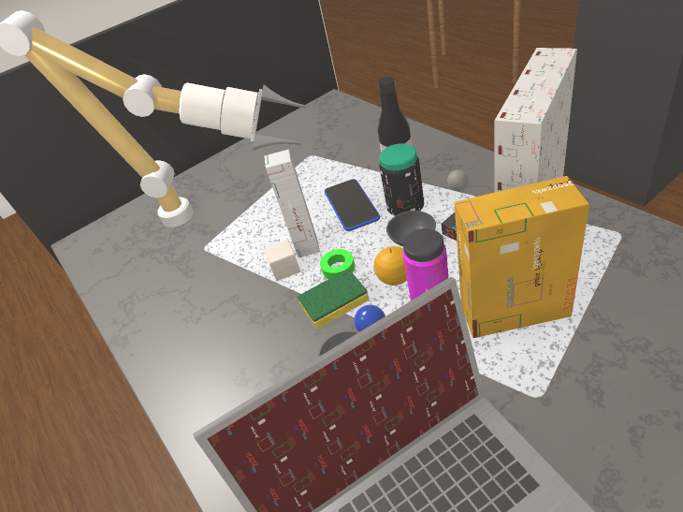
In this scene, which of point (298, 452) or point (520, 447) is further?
point (520, 447)

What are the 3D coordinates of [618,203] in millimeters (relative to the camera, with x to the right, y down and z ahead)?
(487, -92, 894)

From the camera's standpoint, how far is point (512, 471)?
1.959 feet

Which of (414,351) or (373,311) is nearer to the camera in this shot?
(414,351)

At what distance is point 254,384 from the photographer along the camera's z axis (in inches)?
30.60

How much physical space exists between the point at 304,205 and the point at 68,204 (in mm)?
597

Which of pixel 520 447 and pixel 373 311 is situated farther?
pixel 373 311

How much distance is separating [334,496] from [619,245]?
58.9 centimetres

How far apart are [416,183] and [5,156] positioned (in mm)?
809

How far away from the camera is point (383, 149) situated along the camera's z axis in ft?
3.193

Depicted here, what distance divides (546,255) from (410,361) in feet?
0.753

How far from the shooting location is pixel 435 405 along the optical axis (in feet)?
2.087

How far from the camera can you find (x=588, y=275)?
79.4cm

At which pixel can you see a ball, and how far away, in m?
(457, 180), 0.980 m

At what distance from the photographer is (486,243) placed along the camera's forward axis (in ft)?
2.062

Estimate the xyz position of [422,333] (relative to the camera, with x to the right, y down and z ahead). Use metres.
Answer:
(0.092, 0.088, 0.584)

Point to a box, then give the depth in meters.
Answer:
(292, 202), 0.876 meters

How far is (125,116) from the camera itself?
44.66 inches

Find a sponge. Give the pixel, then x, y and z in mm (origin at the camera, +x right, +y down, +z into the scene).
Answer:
[333, 299], at (-12, 70, 833)

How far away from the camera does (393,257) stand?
0.824 m
